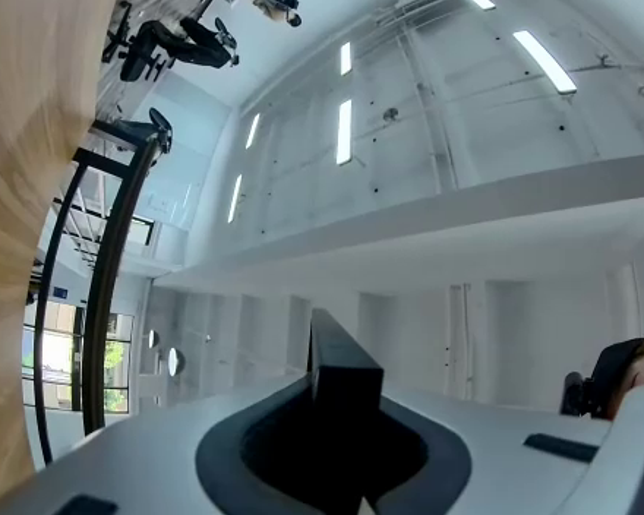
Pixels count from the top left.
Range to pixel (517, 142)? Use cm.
202.4 cm

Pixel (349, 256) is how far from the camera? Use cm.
166.7 cm

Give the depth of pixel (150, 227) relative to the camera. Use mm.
6700 mm

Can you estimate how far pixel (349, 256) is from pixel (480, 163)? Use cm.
226.3 cm

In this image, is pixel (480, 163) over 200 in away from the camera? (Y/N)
N

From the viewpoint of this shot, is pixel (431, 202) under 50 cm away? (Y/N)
N

